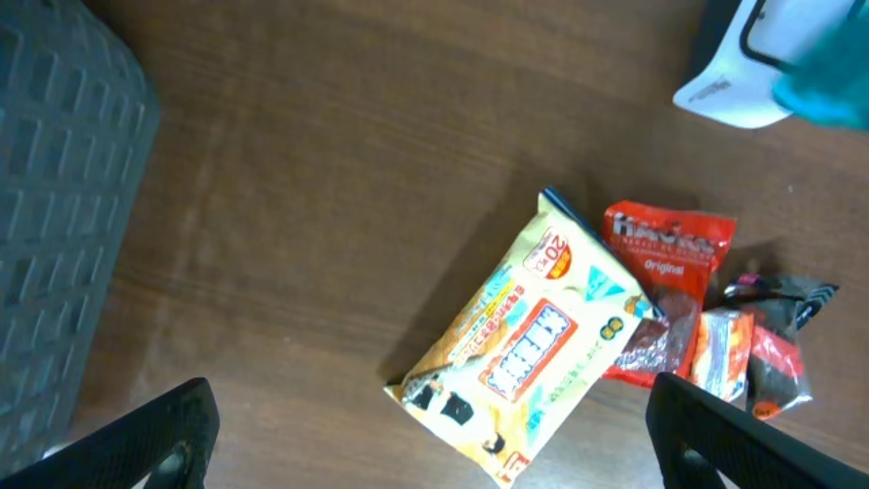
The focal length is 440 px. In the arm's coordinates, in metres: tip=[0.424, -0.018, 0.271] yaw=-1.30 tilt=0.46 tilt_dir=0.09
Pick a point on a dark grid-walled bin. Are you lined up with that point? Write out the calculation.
Dark grid-walled bin: at (79, 107)
Where the gripper would land: (404, 282)
Gap right in the image ≈ -0.181 m
Gap up in the image ≈ 0.105 m
Image right, in the arm's axes = (cos(yaw), sin(yaw)) = (cos(-1.30), sin(-1.30)) = (0.267, -0.964)
Image up, in the arm's axes = (-sin(yaw), cos(yaw)) = (0.964, 0.267)
Move = gap right · image right + gap up · image up = -0.181 · (0.267, -0.964) + 0.105 · (0.964, 0.267) = (0.053, 0.203) m
Goal = tip + move = (0.424, -0.018) + (0.053, 0.203) = (0.477, 0.185) m
Distance to move = √(0.053² + 0.203²) = 0.210 m
Lined up (within 0.02 m)? 0.210 ≥ 0.02, so no
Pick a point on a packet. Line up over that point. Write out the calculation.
Packet: at (493, 389)
Where the gripper would land: (404, 282)
Gap right in the image ≈ 0.069 m
Gap up in the image ≈ -0.080 m
Image right, in the arm's axes = (cos(yaw), sin(yaw)) = (cos(-1.30), sin(-1.30)) = (0.267, -0.964)
Image up, in the arm's axes = (-sin(yaw), cos(yaw)) = (0.964, 0.267)
Move = gap right · image right + gap up · image up = 0.069 · (0.267, -0.964) + (-0.080) · (0.964, 0.267) = (-0.059, -0.088) m
Goal = tip + move = (0.424, -0.018) + (-0.059, -0.088) = (0.365, -0.106) m
Distance to move = √((-0.059)² + (-0.088)²) = 0.106 m
Already lined up (within 0.02 m)? 0.106 ≥ 0.02, so no
